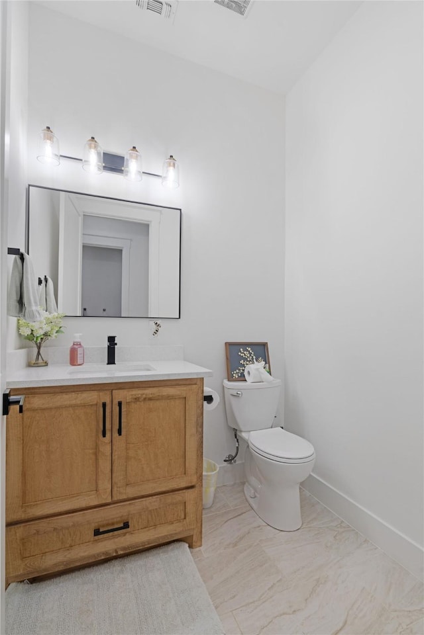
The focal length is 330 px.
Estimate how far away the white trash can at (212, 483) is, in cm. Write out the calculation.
Edges: (208, 458), (206, 508)
True size ≈ 31.2 cm
Size in pixels = √((208 − 206)² + (508 − 458)²) = 50 px
Depth = focal length × true size ÷ size in pixels = 330 × 31.2 ÷ 50 = 205.9 cm
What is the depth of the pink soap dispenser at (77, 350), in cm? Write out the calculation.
Edges: (77, 334), (76, 366)
True size ≈ 18.8 cm
Size in pixels = √((77 − 76)² + (366 − 334)²) = 32 px
Depth = focal length × true size ÷ size in pixels = 330 × 18.8 ÷ 32 = 193.9 cm
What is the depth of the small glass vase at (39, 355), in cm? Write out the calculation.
Edges: (38, 343), (38, 367)
True size ≈ 13.8 cm
Size in pixels = 367 − 343 = 24 px
Depth = focal length × true size ÷ size in pixels = 330 × 13.8 ÷ 24 = 189.8 cm
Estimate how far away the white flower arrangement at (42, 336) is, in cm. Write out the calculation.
Edges: (45, 312), (45, 366)
True size ≈ 29.1 cm
Size in pixels = 366 − 312 = 54 px
Depth = focal length × true size ÷ size in pixels = 330 × 29.1 ÷ 54 = 177.8 cm
